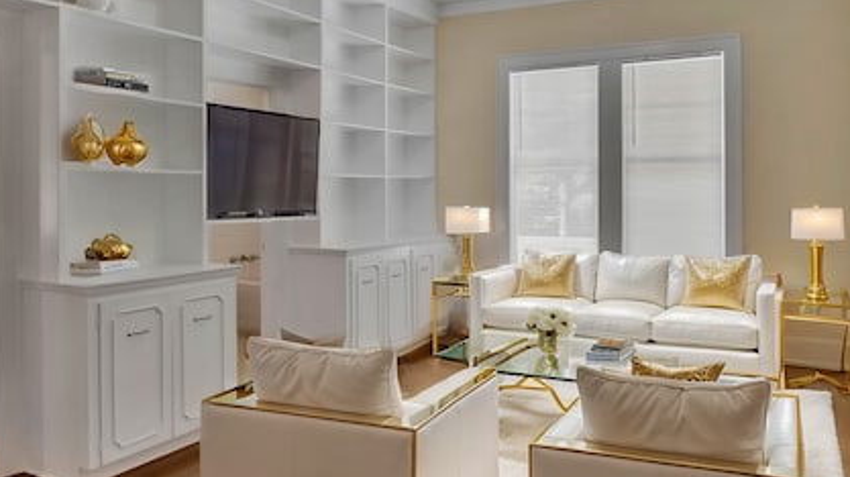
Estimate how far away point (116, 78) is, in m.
3.62
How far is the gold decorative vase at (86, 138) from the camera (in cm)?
348.4
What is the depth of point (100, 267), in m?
3.46
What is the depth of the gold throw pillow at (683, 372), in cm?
248.6
